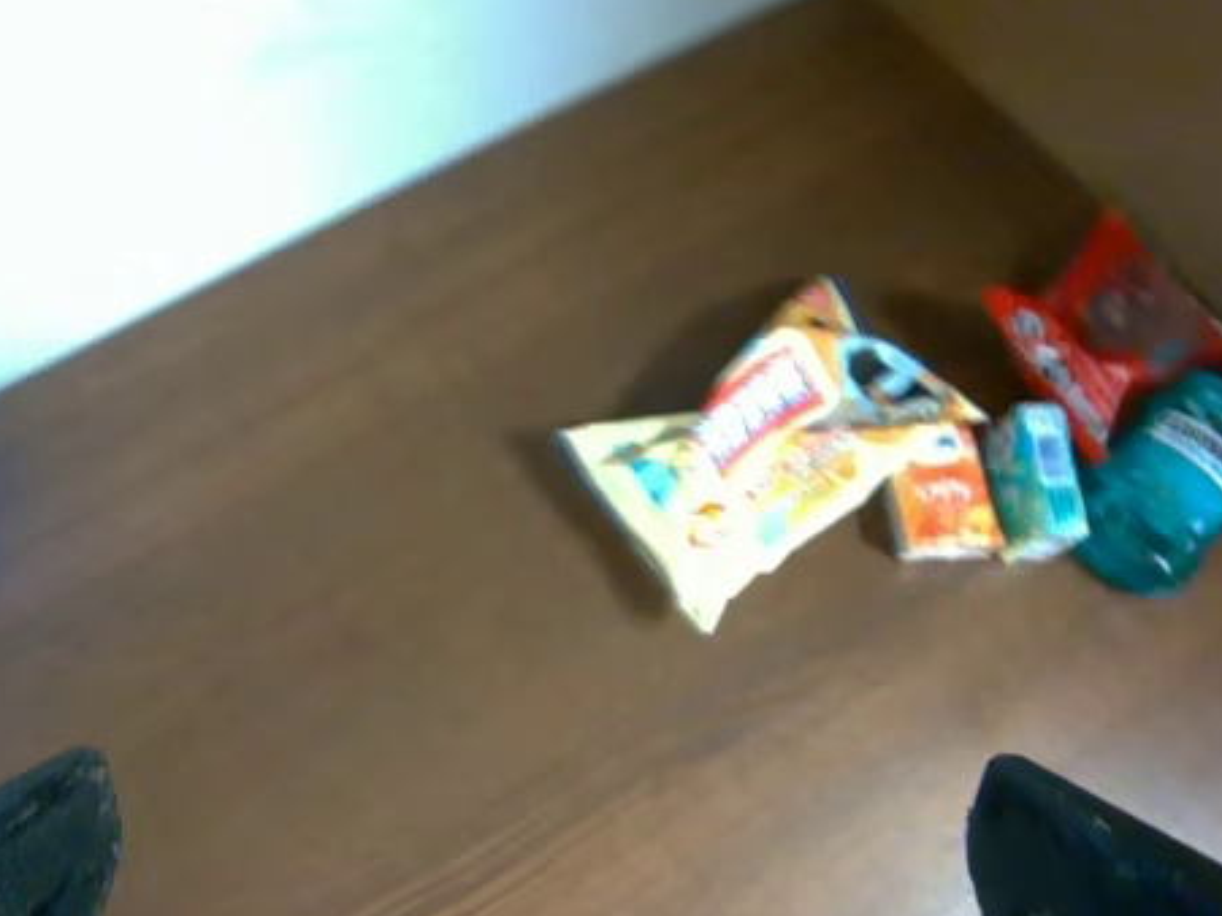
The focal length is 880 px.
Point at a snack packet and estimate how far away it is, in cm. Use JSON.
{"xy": [724, 481], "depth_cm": 47.9}
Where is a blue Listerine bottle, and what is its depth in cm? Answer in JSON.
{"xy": [1207, 453], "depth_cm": 48.6}
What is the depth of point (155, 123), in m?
0.475
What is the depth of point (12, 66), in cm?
41.1
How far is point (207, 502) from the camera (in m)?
0.532
